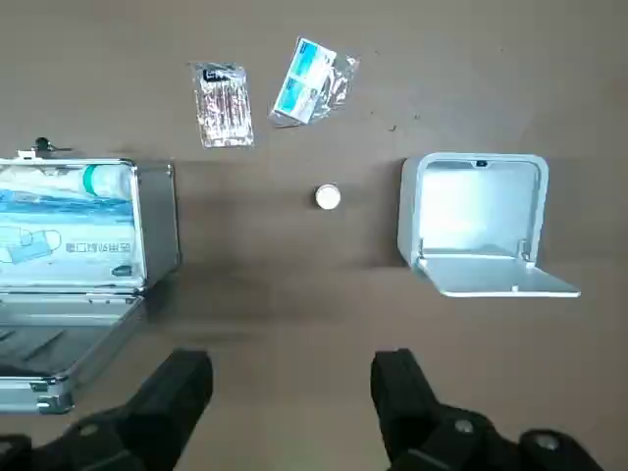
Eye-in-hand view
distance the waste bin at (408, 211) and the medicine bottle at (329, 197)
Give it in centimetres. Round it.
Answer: Around 10 cm
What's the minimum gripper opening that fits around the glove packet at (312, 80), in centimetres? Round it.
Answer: Around 8 cm
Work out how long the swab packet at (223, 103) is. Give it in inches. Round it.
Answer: Around 4 in
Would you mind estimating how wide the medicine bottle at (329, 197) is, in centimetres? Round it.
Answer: Around 3 cm
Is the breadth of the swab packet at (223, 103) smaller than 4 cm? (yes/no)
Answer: No
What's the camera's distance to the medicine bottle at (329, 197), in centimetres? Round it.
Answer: Around 49 cm
